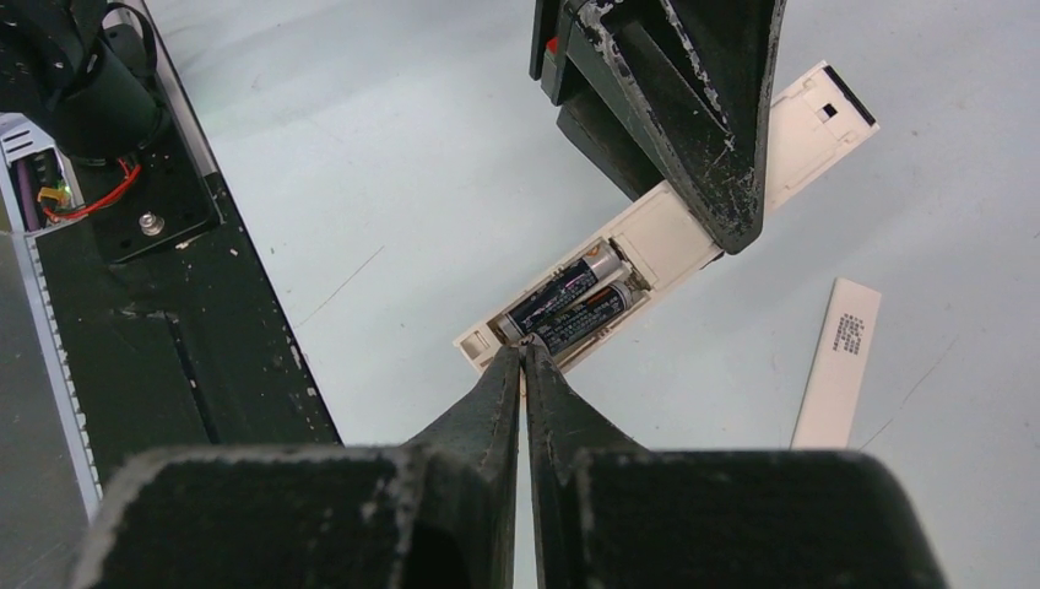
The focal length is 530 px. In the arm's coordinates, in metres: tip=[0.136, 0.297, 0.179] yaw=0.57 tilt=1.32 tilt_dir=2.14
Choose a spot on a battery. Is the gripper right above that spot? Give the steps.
Battery: at (597, 264)
Where the gripper would land: (523, 447)
Offset right in the image ≈ 0.022 m
Offset up in the image ≈ 0.030 m
Image right, in the arm's axes = (cos(yaw), sin(yaw)) = (cos(0.57), sin(0.57)) = (0.842, 0.540)
Image up, in the arm's axes = (-sin(yaw), cos(yaw)) = (-0.540, 0.842)
Move = offset right * image right + offset up * image up = 0.022 * (0.842, 0.540) + 0.030 * (-0.540, 0.842) = (0.002, 0.037) m
Goal = tip + move = (0.136, 0.297) + (0.002, 0.037) = (0.138, 0.334) m
Length of the move = sqrt(0.002^2 + 0.037^2) = 0.037 m
Lined up (within 0.02 m)? 0.037 >= 0.02, so no
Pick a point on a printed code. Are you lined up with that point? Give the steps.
Printed code: at (850, 325)
Where the gripper would land: (523, 447)
Offset right in the image ≈ 0.205 m
Offset up in the image ≈ 0.074 m
Image right, in the arm's axes = (cos(yaw), sin(yaw)) = (cos(0.57), sin(0.57)) = (0.842, 0.540)
Image up, in the arm's axes = (-sin(yaw), cos(yaw)) = (-0.540, 0.842)
Move = offset right * image right + offset up * image up = 0.205 * (0.842, 0.540) + 0.074 * (-0.540, 0.842) = (0.133, 0.173) m
Goal = tip + move = (0.136, 0.297) + (0.133, 0.173) = (0.269, 0.470) m
Length of the move = sqrt(0.133^2 + 0.173^2) = 0.218 m
Lined up (within 0.02 m)? 0.218 >= 0.02, so no
